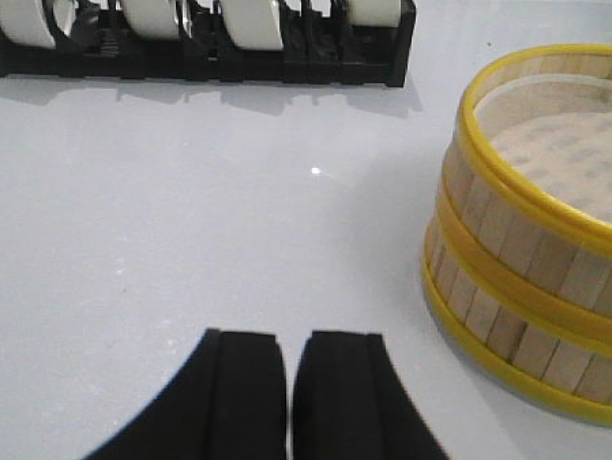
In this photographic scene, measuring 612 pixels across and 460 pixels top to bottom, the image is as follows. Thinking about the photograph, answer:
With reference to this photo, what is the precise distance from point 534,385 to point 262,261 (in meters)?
0.19

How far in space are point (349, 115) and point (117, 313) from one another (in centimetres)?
30.2

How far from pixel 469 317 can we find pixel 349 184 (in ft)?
0.58

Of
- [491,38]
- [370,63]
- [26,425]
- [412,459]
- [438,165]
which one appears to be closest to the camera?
[412,459]

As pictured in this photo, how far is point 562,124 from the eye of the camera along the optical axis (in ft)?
1.44

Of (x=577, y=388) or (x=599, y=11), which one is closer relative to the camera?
(x=577, y=388)

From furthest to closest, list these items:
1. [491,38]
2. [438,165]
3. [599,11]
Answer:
1. [599,11]
2. [491,38]
3. [438,165]

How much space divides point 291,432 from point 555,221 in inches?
10.38

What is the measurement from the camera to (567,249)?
331 millimetres

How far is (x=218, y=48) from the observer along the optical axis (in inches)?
25.59

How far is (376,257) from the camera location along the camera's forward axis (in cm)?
48.3

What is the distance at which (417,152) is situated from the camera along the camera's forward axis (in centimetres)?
58.7

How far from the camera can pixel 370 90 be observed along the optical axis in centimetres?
66.2

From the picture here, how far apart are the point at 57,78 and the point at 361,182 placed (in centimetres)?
31.5

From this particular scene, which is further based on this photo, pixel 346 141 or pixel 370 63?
pixel 370 63

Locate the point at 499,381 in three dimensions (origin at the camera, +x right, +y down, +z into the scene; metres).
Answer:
(0.116, 0.091, 0.407)

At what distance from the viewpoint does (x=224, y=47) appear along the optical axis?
64.6 cm

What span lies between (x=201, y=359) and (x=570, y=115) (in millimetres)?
406

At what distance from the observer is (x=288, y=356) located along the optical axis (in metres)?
0.41

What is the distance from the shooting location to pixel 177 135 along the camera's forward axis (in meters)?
0.58

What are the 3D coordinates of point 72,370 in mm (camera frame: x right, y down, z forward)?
(-137, 82, 392)

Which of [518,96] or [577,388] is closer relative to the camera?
[577,388]

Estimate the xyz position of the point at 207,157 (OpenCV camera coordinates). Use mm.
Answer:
(-83, -61, 562)
